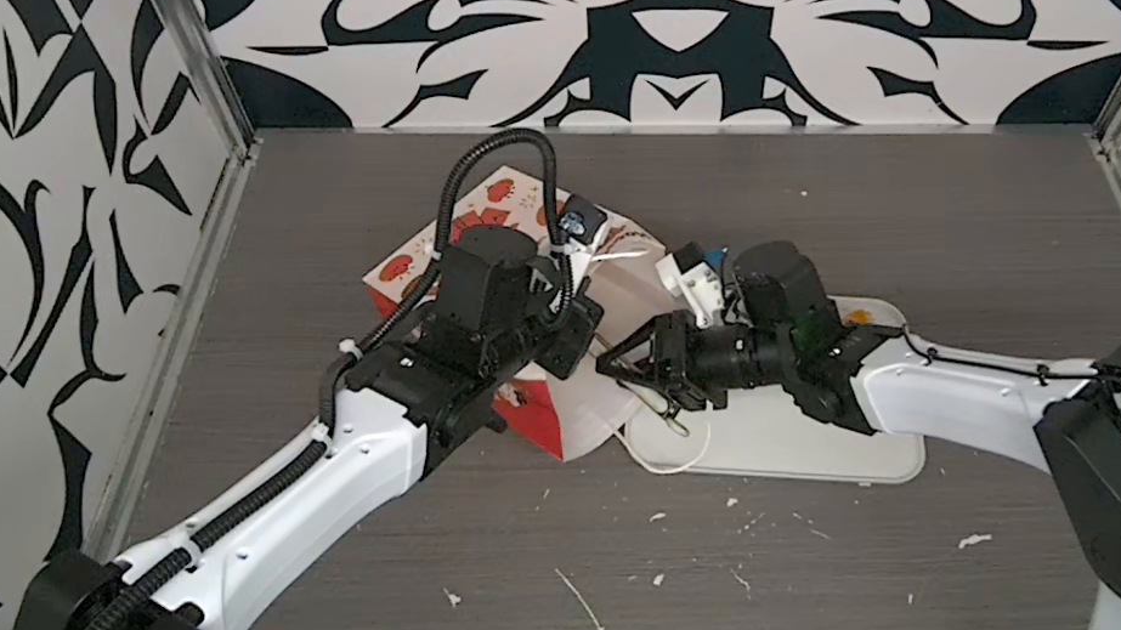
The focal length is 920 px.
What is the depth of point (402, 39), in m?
1.150
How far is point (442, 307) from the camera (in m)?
0.633
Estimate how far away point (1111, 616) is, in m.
0.574
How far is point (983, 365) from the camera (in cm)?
60.6
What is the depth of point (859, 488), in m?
0.921
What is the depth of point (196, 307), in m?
1.096
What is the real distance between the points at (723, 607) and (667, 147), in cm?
61.1
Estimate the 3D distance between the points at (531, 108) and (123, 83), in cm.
48.3
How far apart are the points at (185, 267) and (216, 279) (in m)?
0.068
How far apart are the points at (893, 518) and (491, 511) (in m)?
0.392
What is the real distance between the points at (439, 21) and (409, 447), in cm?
70.4
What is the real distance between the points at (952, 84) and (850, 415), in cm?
67.2
